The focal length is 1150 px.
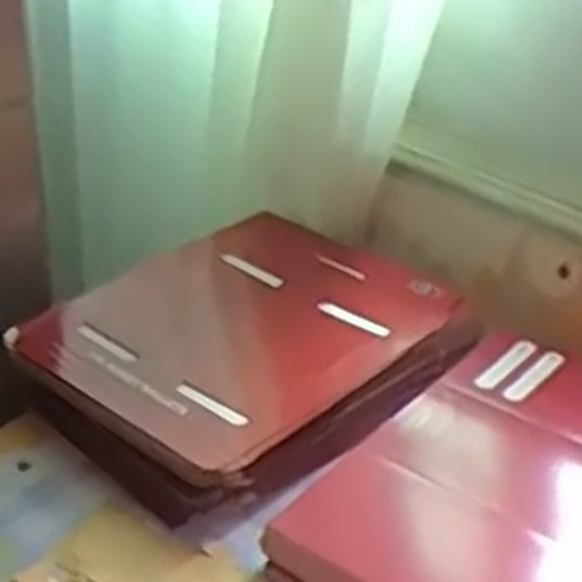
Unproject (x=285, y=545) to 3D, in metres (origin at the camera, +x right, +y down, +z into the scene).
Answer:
(-0.003, 0.139, 0.628)

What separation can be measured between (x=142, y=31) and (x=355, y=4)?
30.5 centimetres

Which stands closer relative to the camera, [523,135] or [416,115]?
[416,115]

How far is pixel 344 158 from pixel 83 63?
0.31 m

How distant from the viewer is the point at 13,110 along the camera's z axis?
78.1 centimetres

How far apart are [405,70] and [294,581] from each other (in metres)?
0.40

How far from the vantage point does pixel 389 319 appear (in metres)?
0.80

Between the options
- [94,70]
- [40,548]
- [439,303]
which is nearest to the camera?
[40,548]

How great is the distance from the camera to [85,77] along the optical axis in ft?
3.54

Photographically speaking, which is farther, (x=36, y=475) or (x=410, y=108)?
(x=410, y=108)

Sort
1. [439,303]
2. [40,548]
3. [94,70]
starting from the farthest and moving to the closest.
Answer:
1. [94,70]
2. [439,303]
3. [40,548]

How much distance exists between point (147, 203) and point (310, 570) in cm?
65.2

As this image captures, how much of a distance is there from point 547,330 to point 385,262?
122 mm

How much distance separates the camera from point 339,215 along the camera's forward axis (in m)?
0.93

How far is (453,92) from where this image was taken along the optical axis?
2.837 ft

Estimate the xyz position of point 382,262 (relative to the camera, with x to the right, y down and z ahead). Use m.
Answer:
(0.065, -0.020, 0.834)

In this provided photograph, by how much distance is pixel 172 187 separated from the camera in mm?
1210

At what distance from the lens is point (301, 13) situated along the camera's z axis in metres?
0.83

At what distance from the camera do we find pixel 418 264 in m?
0.84

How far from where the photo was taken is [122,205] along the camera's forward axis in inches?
47.49

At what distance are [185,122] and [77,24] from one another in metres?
0.16

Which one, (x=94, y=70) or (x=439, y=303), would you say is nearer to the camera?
(x=439, y=303)

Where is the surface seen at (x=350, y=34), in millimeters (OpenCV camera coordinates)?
(41, -179, 814)
